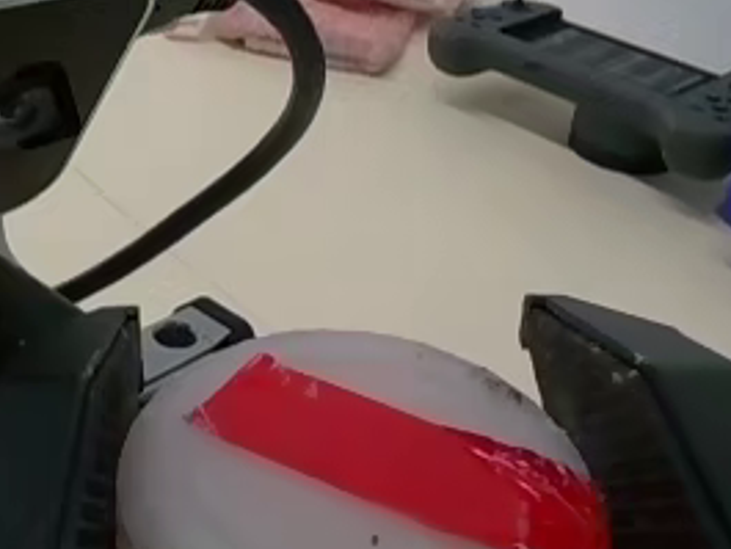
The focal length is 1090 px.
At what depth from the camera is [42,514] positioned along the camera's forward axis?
6.7cm

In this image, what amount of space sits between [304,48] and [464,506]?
0.123 metres

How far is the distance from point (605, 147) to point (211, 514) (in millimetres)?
616

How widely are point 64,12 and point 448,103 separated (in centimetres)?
64.2

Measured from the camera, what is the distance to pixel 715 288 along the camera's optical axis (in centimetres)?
58.4

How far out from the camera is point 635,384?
0.082m

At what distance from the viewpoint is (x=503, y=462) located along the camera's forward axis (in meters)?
0.082

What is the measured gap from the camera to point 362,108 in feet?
2.343

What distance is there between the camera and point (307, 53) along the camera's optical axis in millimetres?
189

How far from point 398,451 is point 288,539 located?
0.011m

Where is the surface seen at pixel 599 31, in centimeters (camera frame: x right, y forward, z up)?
(16.4, 79.4, 17.3)

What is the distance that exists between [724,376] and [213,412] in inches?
1.49

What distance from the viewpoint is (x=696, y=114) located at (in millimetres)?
615

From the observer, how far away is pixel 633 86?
650 millimetres

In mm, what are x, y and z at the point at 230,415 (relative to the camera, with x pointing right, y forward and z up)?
(-11, 85, -11)

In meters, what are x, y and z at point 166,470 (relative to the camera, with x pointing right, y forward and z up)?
(-0.015, 0.081, -0.015)

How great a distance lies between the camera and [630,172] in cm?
67.5
